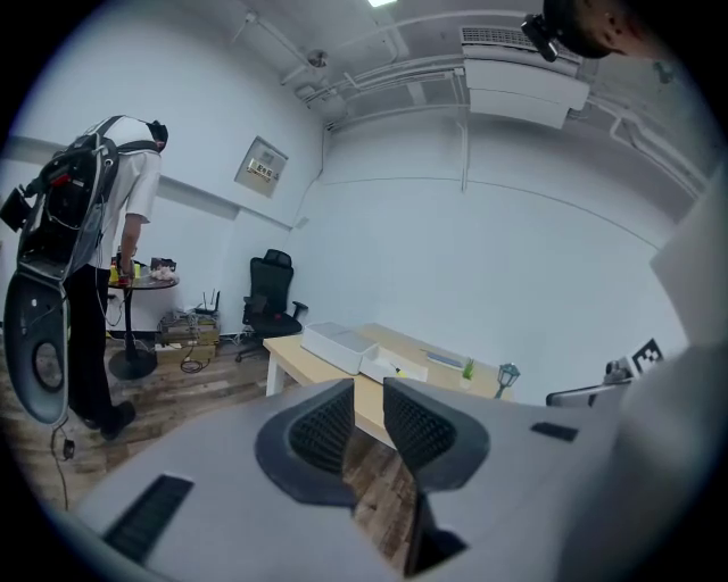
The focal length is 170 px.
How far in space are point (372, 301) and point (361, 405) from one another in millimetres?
1103

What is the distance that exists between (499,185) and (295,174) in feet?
7.039

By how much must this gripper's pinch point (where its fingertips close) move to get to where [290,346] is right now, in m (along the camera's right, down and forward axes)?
(-0.296, 0.163, 0.501)

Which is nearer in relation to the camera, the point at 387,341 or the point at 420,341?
the point at 387,341

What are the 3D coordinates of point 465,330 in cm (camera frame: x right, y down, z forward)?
(71.1, 28.7, 110.1)

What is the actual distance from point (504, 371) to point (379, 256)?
4.031 feet

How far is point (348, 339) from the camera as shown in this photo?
0.642 meters

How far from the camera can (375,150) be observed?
5.343ft

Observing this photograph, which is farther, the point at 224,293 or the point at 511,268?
the point at 224,293

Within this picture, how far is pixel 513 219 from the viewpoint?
3.220 feet

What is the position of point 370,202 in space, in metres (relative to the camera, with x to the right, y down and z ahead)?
(0.046, -0.865, 1.590)

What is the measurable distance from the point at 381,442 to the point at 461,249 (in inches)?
60.13

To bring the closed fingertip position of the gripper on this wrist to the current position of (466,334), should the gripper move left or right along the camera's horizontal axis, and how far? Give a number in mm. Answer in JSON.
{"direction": "right", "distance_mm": 710}

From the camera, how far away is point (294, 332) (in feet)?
5.377

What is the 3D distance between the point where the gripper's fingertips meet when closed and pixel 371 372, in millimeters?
471

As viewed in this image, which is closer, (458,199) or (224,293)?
(458,199)

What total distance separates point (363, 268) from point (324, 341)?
1.051m

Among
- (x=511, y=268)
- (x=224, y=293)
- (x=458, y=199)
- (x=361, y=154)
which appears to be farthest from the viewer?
(x=361, y=154)

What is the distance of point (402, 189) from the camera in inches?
56.67

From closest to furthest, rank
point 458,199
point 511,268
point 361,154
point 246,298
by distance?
1. point 511,268
2. point 458,199
3. point 246,298
4. point 361,154

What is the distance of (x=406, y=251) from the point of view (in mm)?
1376

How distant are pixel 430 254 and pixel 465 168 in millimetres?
829

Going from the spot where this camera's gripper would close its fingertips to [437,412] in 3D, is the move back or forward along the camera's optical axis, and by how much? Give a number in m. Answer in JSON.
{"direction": "back", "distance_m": 0.045}

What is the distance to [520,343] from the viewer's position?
2.953ft

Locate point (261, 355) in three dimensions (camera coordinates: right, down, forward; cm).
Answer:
(-113.4, 71.1, 162.6)

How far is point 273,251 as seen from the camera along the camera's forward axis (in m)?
1.716

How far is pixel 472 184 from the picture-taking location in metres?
1.144
